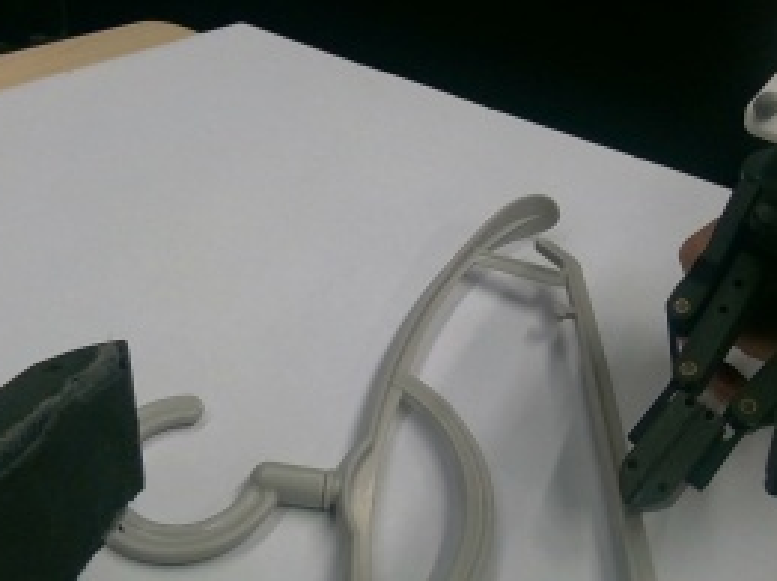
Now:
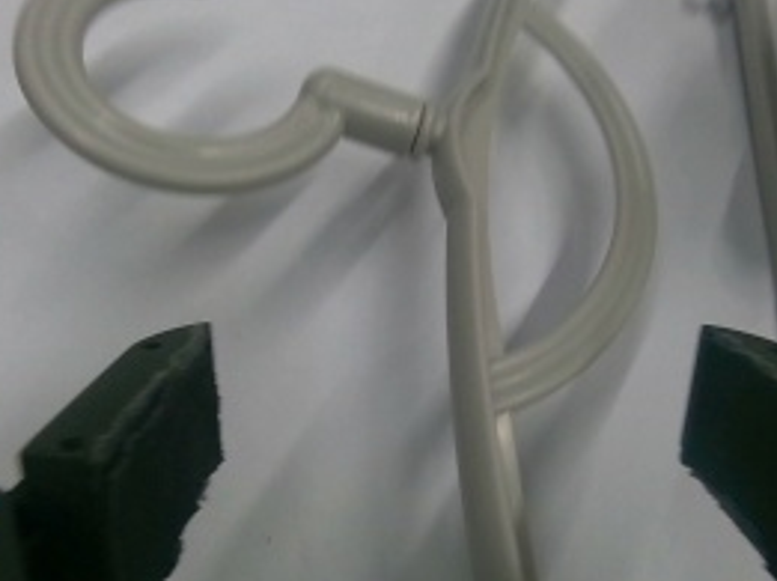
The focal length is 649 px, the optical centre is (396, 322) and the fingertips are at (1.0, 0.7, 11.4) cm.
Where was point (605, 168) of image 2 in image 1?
[456, 488]
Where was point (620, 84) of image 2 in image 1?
[467, 418]
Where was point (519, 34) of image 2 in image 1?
[399, 399]
